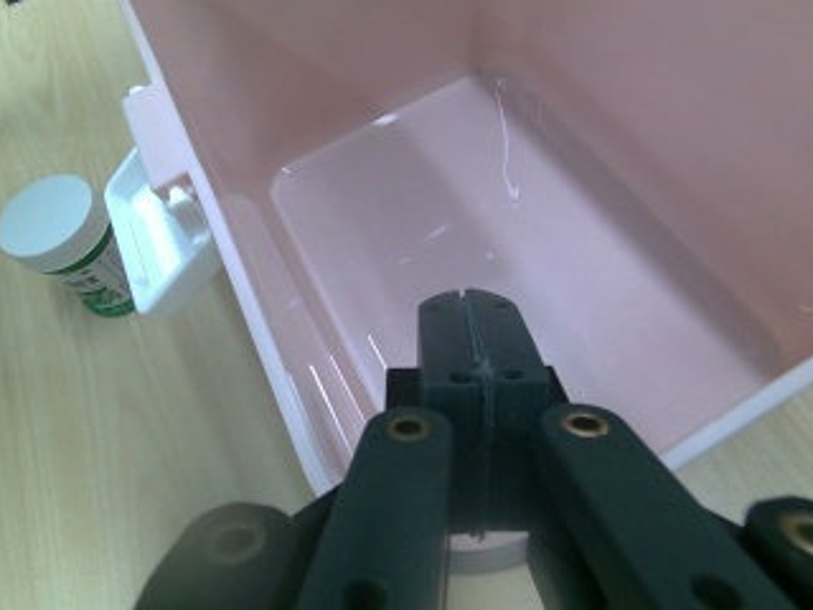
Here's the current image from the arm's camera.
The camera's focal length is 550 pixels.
Operator: the lid near (52, 224), width
Answer in millimetres.
Robot: 38 millimetres, roughly.
Operator: From where this photo was taken, how far away is the lid near (52, 224) (millimetres)?
Robot: I'd estimate 217 millimetres.
